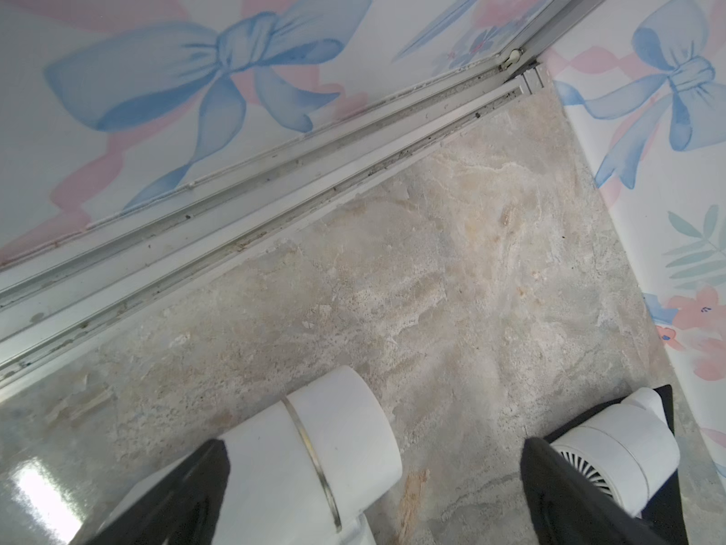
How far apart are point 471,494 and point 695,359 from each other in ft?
1.392

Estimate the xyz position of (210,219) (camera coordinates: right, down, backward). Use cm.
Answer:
(-10.3, -3.3, -21.2)

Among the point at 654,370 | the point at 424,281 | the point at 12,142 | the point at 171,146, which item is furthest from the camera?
the point at 654,370

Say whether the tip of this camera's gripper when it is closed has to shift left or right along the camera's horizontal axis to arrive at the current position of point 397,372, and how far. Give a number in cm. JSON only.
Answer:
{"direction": "right", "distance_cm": 2.2}

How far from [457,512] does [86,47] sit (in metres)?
0.328

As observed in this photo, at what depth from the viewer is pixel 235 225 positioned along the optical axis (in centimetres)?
21.3

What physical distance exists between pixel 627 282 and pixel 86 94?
1.721ft

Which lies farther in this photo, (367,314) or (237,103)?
(367,314)

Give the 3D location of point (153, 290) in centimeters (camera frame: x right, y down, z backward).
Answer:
(-12.3, 1.0, -18.5)

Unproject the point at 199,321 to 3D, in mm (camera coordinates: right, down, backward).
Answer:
(-95, 27, -182)

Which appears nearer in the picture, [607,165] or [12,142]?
[12,142]

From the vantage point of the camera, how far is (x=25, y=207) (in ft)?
0.511

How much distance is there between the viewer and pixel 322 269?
0.217m

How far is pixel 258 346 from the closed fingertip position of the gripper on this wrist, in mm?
121

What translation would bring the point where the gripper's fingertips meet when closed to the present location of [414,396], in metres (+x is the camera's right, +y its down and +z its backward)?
(0.036, 0.038, -0.139)

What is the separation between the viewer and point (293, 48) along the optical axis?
0.169 metres

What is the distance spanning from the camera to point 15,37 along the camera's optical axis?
99mm

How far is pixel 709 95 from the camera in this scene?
30.3cm

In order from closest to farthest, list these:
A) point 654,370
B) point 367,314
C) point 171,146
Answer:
point 171,146
point 367,314
point 654,370

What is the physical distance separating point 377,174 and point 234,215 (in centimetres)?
11.2

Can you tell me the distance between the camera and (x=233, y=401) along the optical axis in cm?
18.3

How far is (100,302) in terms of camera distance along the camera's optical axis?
168 millimetres

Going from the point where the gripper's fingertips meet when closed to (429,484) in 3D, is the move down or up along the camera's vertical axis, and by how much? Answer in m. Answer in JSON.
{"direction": "down", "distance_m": 0.100}

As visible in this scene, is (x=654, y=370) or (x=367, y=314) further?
(x=654, y=370)

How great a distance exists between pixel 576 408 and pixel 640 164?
0.959 ft

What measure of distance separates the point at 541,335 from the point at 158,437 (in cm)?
32.1

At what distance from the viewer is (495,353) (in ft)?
0.893
